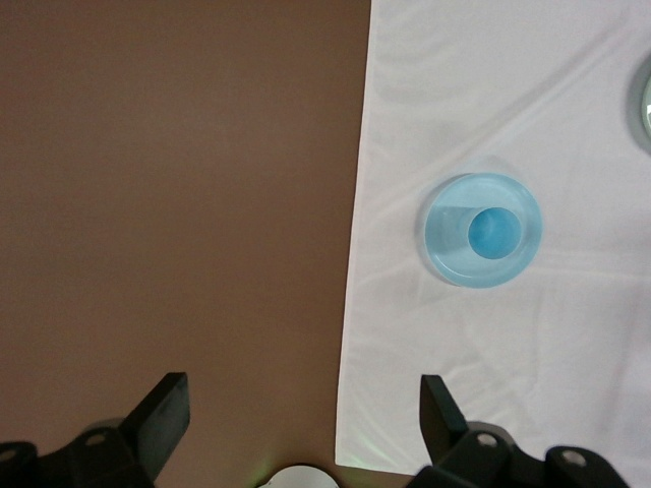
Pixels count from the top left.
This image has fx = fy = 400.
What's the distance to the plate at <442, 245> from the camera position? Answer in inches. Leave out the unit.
25.0
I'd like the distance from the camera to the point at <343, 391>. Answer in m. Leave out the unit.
0.698
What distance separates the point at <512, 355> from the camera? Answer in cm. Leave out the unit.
67.2
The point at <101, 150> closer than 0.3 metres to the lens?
No
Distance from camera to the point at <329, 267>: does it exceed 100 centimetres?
No
